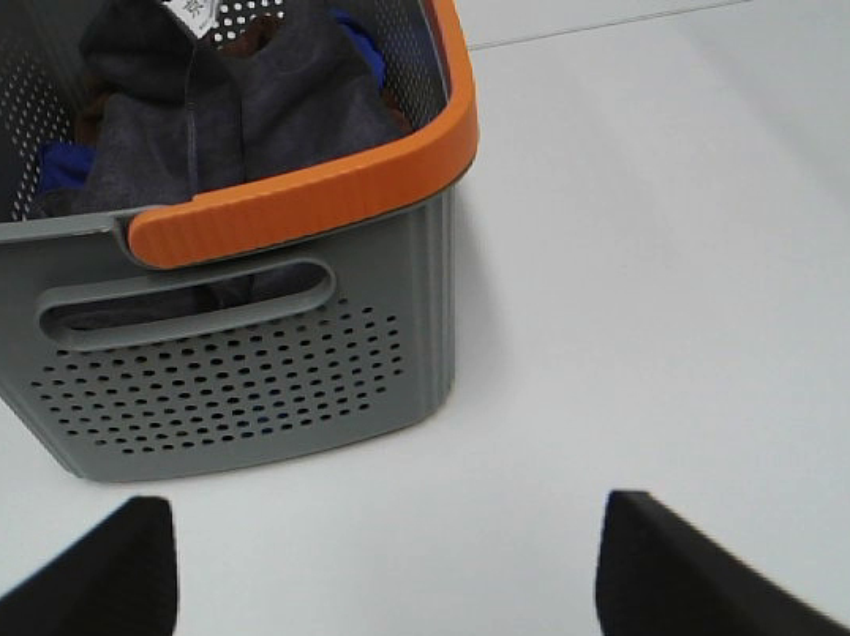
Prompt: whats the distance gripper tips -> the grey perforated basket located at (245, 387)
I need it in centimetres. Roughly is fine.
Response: 26 cm

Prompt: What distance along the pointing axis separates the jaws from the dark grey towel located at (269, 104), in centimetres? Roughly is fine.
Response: 43 cm

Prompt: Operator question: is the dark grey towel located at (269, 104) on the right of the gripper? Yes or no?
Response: no

